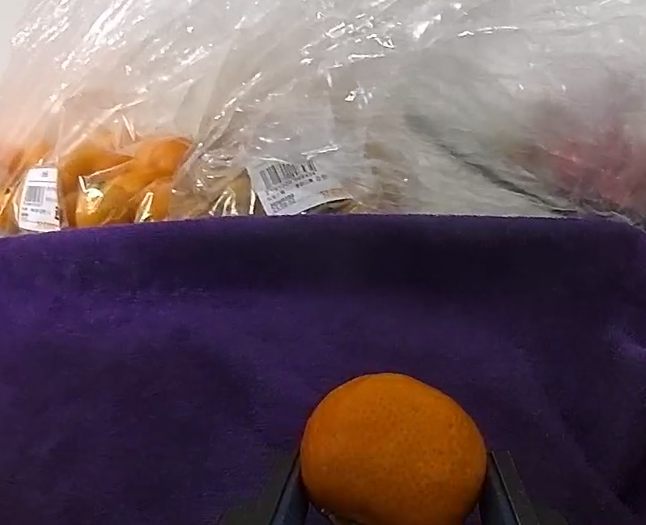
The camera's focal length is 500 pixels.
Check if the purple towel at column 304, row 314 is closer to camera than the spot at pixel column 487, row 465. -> No
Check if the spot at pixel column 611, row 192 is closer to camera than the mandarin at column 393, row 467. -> No
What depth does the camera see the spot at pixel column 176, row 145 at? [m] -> 0.260 m
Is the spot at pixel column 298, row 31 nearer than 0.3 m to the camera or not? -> Yes
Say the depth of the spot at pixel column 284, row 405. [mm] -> 156 mm
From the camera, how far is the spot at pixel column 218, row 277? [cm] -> 19.3 cm
